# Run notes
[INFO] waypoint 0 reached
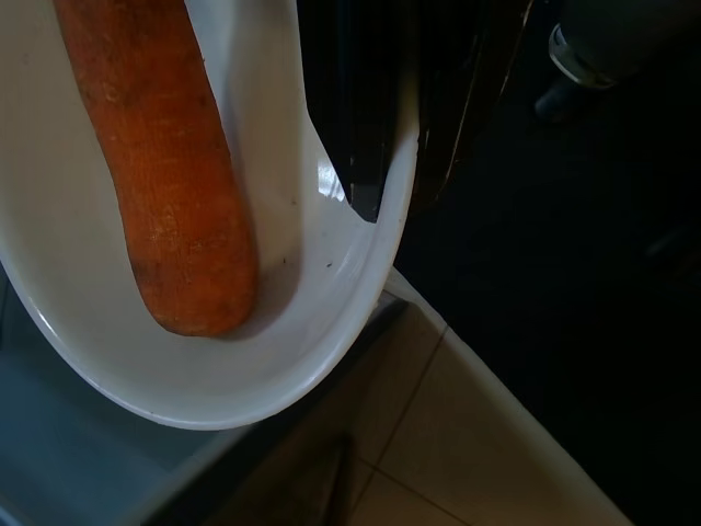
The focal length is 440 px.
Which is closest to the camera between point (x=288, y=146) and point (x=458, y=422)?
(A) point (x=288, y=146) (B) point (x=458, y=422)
(A) point (x=288, y=146)
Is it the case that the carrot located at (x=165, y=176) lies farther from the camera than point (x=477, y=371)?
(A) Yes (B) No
(B) No
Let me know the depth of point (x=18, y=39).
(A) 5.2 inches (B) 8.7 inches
(A) 5.2 inches
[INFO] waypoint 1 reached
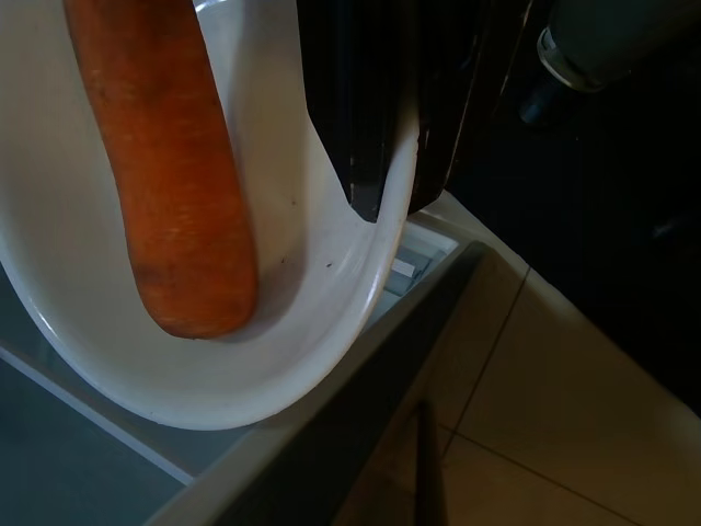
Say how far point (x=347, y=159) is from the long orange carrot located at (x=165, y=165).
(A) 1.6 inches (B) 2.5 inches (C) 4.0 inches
(B) 2.5 inches
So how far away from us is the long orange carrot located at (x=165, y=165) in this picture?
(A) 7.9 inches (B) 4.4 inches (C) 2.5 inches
(B) 4.4 inches
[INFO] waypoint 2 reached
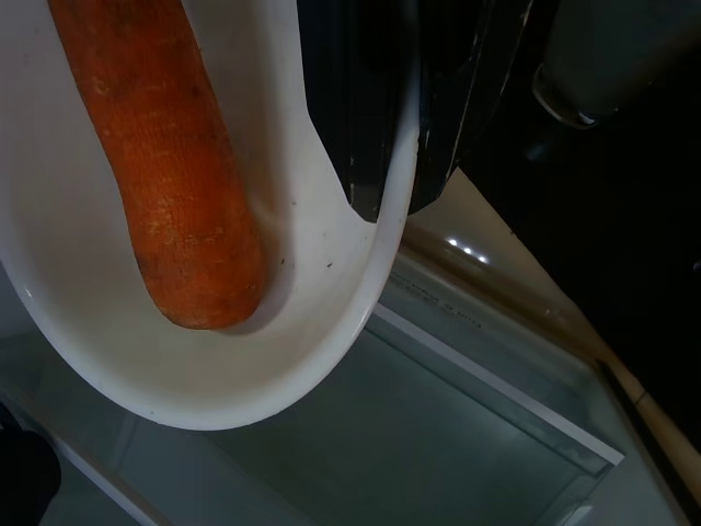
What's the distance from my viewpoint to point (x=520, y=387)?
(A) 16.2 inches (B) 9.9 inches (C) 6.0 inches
(A) 16.2 inches
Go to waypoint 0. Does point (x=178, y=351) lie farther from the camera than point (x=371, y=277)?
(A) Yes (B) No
(A) Yes
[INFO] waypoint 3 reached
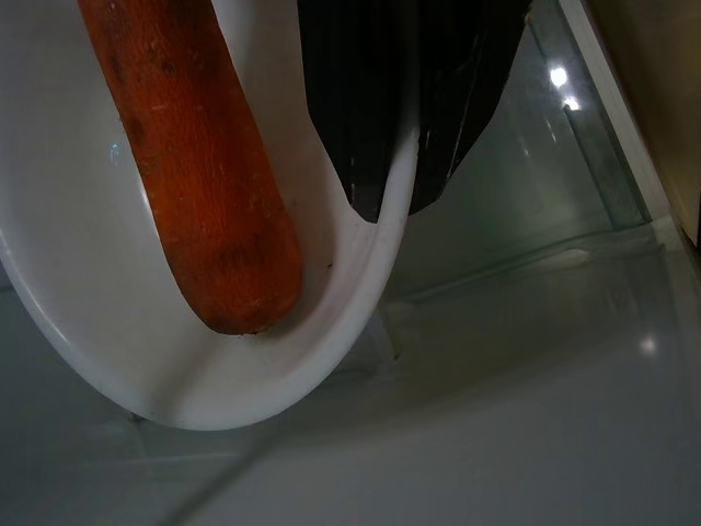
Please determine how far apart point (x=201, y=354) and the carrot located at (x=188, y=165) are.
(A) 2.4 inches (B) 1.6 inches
(A) 2.4 inches
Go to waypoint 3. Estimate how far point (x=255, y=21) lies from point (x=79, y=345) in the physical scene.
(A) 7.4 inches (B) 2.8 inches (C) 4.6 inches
(C) 4.6 inches
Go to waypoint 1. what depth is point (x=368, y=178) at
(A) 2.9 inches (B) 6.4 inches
(A) 2.9 inches
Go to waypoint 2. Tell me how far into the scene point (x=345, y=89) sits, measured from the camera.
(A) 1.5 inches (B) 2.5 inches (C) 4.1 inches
(B) 2.5 inches
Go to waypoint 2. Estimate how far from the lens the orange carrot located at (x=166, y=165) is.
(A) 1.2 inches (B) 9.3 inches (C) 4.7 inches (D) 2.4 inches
(C) 4.7 inches
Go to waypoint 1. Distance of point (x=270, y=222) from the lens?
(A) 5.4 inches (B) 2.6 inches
(A) 5.4 inches
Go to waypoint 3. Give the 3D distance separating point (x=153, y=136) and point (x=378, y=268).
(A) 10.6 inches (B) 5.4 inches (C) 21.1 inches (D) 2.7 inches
(D) 2.7 inches
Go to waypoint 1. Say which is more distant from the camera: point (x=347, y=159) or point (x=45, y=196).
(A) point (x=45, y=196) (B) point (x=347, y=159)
(A) point (x=45, y=196)
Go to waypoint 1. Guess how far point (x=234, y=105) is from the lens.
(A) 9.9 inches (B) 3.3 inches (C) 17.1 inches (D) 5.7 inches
(D) 5.7 inches
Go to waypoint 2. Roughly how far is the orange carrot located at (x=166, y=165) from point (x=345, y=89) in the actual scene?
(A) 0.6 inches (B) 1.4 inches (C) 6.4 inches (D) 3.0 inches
(D) 3.0 inches
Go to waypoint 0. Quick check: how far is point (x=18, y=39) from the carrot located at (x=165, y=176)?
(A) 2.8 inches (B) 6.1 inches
(A) 2.8 inches
